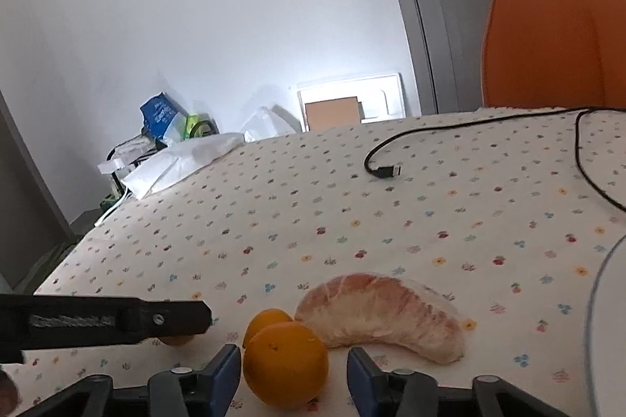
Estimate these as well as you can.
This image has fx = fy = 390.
In the robot's view, is the orange located at (286, 364) narrower than 0.05 m?
Options: Yes | No
Yes
Which side of the orange located at (286, 364) is the peeled pomelo segment located at (380, 315) on in the image, left or right?
Options: left | right
right
